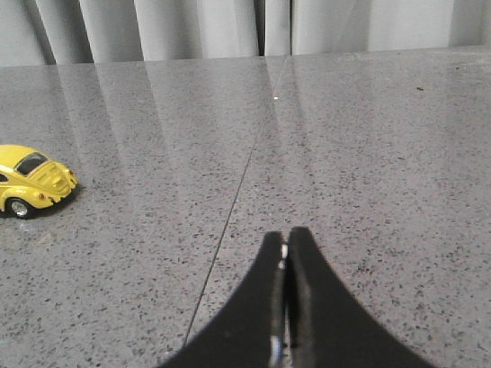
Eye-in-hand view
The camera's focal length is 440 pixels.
Q1. if the hand moves 300 millimeters straight ahead, does it still fall short of the yellow beetle
(Y/N)
A1. N

Q2. How far must the arm move sideways so the gripper is aligned with the yellow beetle?
A2. Left: 177 millimeters

